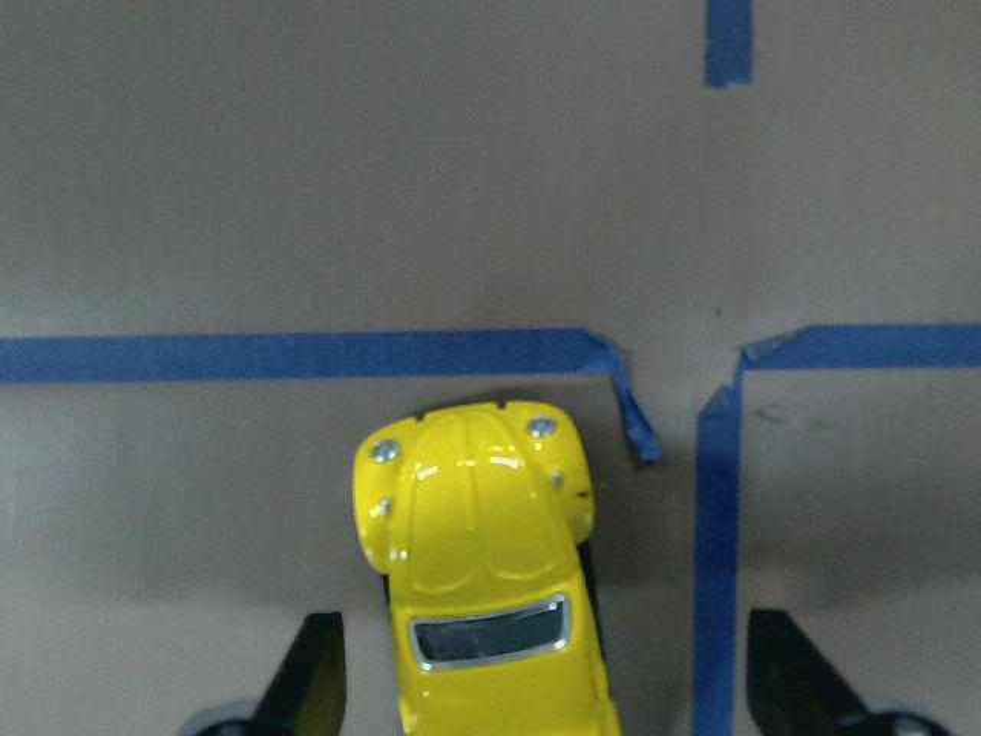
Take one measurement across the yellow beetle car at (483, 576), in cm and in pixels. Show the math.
Physical size ≈ 3.9 cm
Opposite edges: (387, 587), (585, 565)
Size in the image = √((585 − 387)² + (587 − 565)²) = 199 px
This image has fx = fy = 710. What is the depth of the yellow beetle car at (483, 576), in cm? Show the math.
Distance = focal length × physical size ÷ size in the image = 710 × 3.9 ÷ 199 = 13.9 cm
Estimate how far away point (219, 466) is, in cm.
16.0
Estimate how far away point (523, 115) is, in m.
0.152
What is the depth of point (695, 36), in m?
0.151
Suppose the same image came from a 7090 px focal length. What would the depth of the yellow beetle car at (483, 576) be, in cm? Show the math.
Distance = focal length × physical size ÷ size in the image = 7090 × 3.9 ÷ 199 = 138.9 cm
